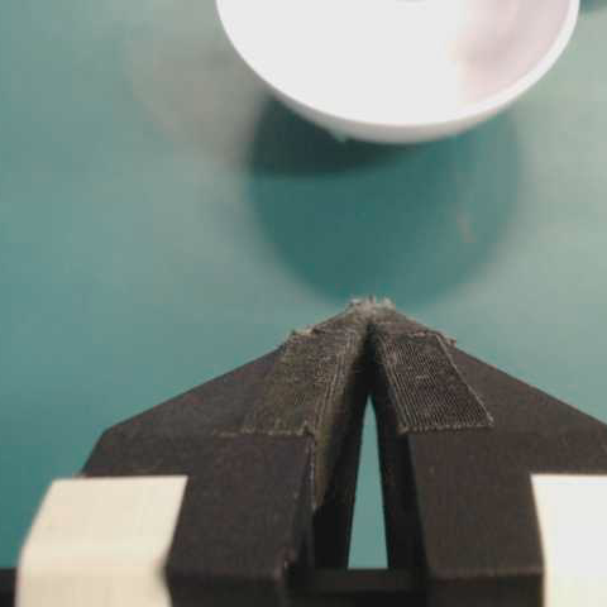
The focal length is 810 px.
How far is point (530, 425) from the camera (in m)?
0.083
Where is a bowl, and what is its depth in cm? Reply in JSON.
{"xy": [350, 62], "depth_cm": 31.2}
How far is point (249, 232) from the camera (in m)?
0.284
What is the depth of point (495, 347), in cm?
26.1
